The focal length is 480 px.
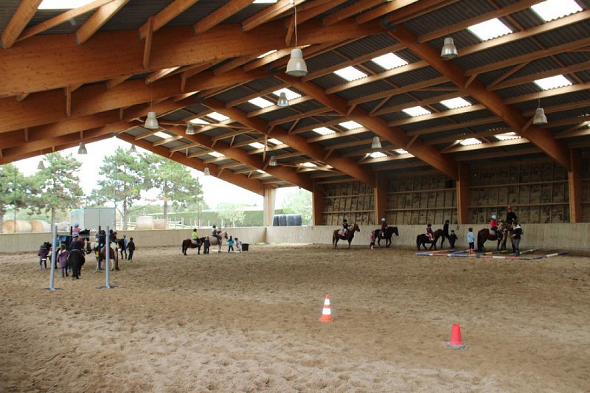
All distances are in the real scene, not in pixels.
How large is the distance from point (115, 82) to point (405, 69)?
9.20m

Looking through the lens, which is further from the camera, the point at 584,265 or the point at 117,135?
the point at 117,135

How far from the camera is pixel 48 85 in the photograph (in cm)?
1026

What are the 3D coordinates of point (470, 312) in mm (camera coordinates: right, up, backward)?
(2791, -1845, -7641)

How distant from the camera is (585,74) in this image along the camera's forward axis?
49.5ft

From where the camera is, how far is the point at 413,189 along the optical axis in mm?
28000

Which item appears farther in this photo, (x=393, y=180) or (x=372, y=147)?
(x=393, y=180)

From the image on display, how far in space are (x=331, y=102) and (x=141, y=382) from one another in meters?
15.6

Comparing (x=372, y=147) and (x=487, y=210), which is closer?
(x=372, y=147)

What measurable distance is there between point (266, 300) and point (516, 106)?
45.8 feet

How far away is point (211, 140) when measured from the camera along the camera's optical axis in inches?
1064

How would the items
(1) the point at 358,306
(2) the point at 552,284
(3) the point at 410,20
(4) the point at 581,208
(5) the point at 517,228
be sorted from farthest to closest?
(4) the point at 581,208 > (5) the point at 517,228 > (3) the point at 410,20 > (2) the point at 552,284 > (1) the point at 358,306

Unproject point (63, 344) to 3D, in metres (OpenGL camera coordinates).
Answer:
(-2.92, -1.87, -6.06)

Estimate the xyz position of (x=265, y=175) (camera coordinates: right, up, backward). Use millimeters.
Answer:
(-2068, 1466, -34031)

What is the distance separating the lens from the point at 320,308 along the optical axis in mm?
8141

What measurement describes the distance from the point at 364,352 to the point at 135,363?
2.55 metres

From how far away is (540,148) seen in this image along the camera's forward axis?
65.4 feet

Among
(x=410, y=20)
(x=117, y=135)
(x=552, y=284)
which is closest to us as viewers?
(x=552, y=284)

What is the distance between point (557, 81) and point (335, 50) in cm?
746

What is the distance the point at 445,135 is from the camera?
22.5m

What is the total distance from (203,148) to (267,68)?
14215 mm

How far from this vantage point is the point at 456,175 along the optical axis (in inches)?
985

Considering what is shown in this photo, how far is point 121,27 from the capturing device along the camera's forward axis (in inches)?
429
